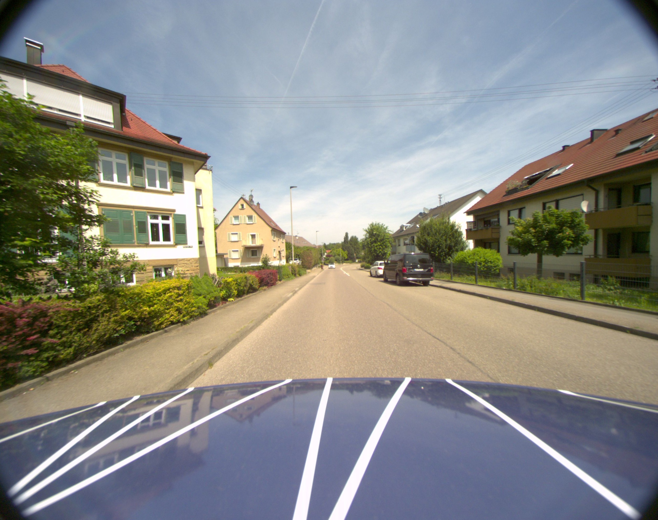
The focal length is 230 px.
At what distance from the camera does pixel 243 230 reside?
120 feet

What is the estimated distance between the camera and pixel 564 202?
629 inches

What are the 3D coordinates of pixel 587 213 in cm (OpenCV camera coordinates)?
(1471, -280, 1324)

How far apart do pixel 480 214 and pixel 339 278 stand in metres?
16.7

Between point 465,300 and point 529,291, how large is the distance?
2547 mm

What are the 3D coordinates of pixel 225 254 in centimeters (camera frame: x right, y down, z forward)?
(-1546, -114, 3416)

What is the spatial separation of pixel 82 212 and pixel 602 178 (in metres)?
21.9

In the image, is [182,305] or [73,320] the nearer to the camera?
[73,320]

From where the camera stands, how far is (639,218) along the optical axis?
11545 millimetres

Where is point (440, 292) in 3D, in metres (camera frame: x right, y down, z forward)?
(5.57, 1.49, 11.66)

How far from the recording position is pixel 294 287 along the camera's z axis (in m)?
14.0

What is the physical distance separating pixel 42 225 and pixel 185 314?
2736 millimetres

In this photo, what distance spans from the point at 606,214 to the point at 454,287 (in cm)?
943

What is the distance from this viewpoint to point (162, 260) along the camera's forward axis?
517 inches

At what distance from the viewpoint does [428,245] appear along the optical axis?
21562 millimetres

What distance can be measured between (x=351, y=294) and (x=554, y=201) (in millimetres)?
17122

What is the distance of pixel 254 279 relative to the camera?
32.7 feet

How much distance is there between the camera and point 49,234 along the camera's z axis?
3.44 metres

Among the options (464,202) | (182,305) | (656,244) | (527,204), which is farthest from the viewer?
(464,202)

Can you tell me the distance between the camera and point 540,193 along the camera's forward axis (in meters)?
16.7

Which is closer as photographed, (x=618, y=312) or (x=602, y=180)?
(x=618, y=312)

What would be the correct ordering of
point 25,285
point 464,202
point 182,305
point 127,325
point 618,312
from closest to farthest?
point 25,285
point 127,325
point 182,305
point 618,312
point 464,202

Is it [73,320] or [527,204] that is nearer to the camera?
[73,320]
